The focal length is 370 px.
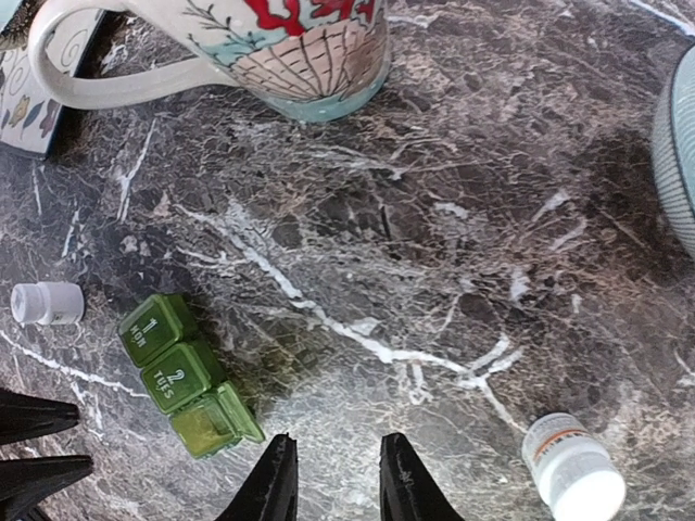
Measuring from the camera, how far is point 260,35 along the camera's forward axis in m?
0.096

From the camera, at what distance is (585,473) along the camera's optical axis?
0.096 meters

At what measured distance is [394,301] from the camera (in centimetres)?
17.1

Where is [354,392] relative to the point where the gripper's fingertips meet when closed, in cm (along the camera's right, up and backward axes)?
(0.8, -1.2, -8.1)

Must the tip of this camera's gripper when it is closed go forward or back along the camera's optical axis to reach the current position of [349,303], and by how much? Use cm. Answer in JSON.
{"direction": "forward", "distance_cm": 8.3}

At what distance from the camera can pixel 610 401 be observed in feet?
0.466

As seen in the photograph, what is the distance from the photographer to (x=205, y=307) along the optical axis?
7.71 inches

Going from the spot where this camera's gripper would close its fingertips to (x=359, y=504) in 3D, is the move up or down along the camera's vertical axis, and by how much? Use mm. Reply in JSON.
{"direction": "down", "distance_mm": 79}

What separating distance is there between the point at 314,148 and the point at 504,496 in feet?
0.677

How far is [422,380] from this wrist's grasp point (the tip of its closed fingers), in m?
0.083

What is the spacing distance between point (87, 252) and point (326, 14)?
226mm

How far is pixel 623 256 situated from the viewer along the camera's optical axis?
143 millimetres

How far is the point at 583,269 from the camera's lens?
149 mm

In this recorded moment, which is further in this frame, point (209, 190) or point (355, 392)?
point (209, 190)

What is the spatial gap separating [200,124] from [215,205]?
5.3 cm

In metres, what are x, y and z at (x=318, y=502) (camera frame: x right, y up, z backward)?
(-0.010, -0.134, -0.177)

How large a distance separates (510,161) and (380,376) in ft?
0.393

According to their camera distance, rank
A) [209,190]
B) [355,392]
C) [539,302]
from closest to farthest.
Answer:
[539,302]
[355,392]
[209,190]

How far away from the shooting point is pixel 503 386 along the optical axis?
15.7 centimetres

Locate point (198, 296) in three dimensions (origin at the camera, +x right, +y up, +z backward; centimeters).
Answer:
(-7.8, -2.0, -19.7)

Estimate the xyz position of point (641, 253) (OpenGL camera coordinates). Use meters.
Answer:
(0.149, 0.004, -0.140)

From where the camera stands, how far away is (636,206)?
0.464 ft

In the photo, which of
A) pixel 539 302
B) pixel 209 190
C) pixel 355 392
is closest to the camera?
pixel 539 302

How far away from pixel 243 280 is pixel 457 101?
0.465 feet

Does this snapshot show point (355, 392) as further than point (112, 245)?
No

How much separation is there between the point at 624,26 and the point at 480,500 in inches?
10.84

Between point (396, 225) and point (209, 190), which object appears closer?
point (396, 225)
